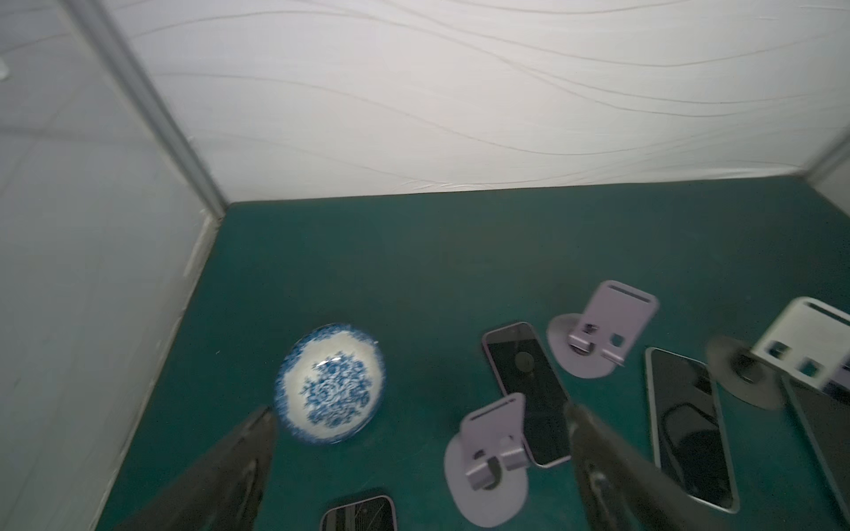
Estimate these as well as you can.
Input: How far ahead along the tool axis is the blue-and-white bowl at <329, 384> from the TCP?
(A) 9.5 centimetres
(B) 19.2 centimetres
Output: B
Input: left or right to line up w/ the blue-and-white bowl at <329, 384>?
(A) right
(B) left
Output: B
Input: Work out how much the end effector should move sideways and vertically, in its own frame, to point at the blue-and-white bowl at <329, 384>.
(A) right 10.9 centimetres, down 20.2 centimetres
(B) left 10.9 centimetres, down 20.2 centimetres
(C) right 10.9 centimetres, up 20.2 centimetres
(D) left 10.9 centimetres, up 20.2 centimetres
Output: B
